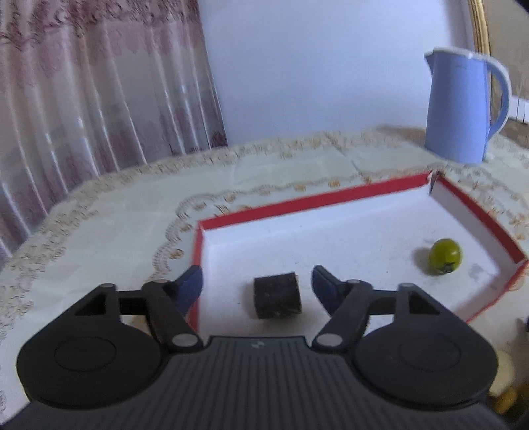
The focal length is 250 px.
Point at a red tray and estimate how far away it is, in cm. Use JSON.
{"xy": [364, 190], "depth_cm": 27.1}
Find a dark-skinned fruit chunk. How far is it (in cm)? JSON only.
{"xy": [277, 295], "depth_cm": 16.3}
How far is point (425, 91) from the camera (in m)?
0.78
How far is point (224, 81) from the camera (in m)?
1.10
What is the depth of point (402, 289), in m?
0.08
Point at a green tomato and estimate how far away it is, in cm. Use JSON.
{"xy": [445, 255], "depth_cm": 17.1}
